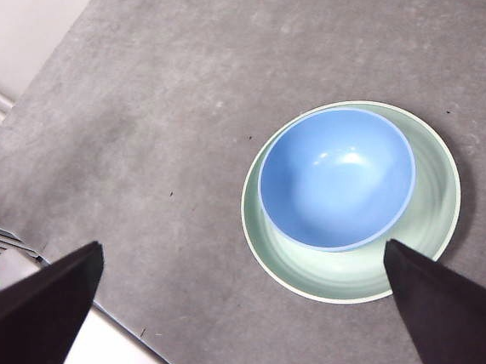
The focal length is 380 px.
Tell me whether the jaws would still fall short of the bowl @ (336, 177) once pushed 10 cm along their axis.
Yes.
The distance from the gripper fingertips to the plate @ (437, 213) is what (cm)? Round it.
27 cm.
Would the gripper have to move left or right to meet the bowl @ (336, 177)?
Right.
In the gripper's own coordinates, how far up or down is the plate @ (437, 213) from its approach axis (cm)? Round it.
9 cm down.
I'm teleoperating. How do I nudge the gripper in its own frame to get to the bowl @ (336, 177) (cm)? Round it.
9 cm right / 8 cm down / 25 cm forward.
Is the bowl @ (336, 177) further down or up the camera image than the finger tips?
Up.
